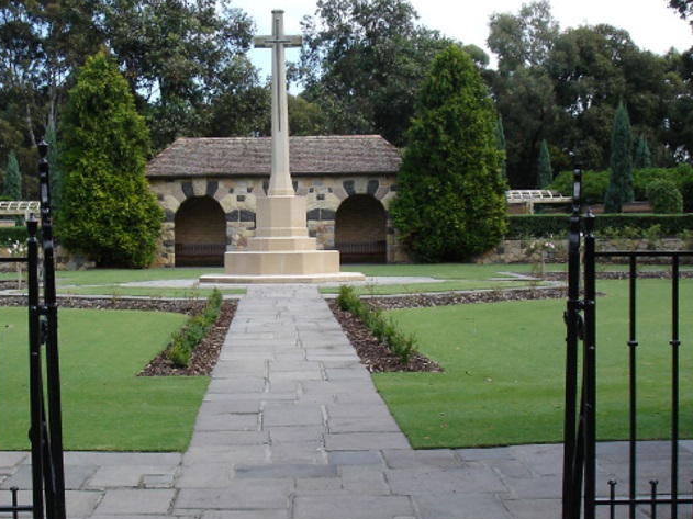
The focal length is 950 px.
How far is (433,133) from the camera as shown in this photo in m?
25.5

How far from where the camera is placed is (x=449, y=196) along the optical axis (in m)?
25.1

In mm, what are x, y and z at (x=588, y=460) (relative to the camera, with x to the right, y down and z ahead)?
(821, 686, 3269)

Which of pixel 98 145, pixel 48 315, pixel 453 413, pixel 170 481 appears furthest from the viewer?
pixel 98 145

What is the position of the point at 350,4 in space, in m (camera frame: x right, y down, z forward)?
(0.16, -11.45, 43.39)

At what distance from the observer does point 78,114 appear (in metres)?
25.5

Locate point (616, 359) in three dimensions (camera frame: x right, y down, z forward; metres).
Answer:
(2.68, 1.00, 9.62)

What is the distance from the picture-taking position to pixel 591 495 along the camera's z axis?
322 centimetres

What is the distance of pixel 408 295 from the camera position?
1589 cm

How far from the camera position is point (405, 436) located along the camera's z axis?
6.44m

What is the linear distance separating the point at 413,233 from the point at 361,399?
18443mm

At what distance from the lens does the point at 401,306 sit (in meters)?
14.8

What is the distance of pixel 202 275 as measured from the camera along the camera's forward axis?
21224 millimetres

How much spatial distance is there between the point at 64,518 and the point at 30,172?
44162 mm

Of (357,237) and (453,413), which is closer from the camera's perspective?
(453,413)

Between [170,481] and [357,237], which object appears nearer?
[170,481]

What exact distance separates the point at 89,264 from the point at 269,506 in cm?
2186

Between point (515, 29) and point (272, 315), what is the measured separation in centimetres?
3574

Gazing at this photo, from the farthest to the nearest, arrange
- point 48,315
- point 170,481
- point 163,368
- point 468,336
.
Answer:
point 468,336 > point 163,368 > point 170,481 > point 48,315

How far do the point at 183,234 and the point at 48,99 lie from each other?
19254 mm

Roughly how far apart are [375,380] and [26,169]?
39.1m

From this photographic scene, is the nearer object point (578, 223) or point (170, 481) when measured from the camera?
point (578, 223)

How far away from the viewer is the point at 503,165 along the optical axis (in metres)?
26.4
